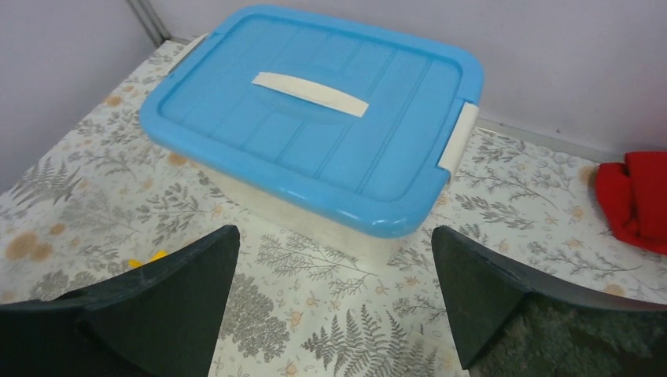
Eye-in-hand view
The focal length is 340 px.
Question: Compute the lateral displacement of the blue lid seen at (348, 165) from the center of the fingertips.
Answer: Right by 0.5 inches

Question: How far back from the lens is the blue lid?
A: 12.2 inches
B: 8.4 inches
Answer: A

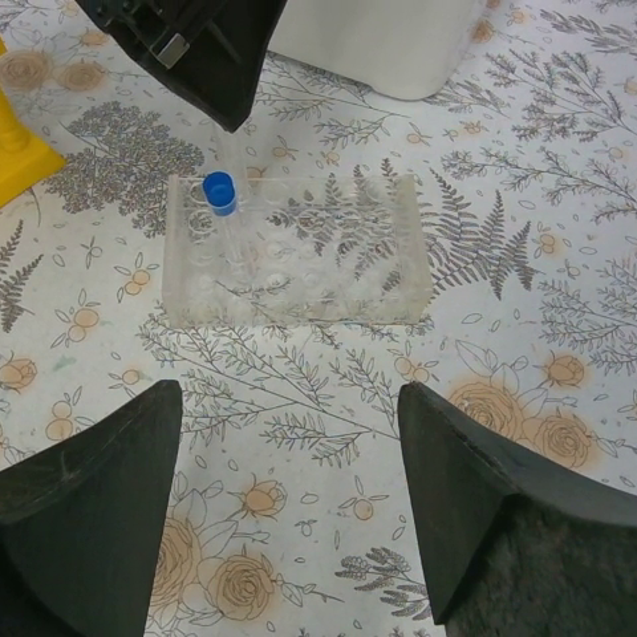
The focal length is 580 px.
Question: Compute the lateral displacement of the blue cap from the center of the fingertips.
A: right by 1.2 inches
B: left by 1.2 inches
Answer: B

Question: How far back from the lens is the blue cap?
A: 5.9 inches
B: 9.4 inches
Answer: B

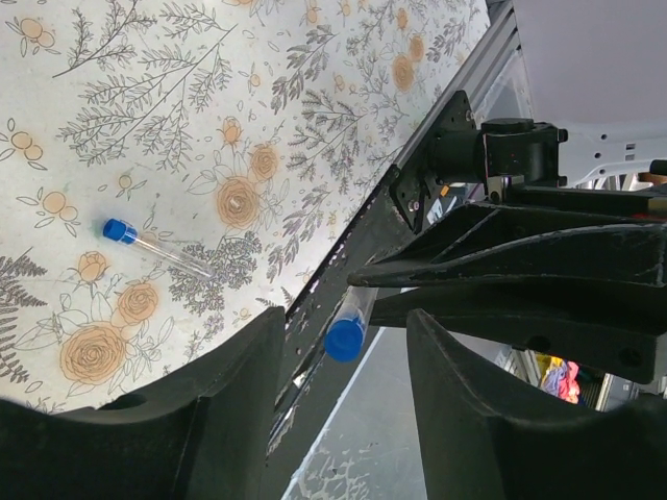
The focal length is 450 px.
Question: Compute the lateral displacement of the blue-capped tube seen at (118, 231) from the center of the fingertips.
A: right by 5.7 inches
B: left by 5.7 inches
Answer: B

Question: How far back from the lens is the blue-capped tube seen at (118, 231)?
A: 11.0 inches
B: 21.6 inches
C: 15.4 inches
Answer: A

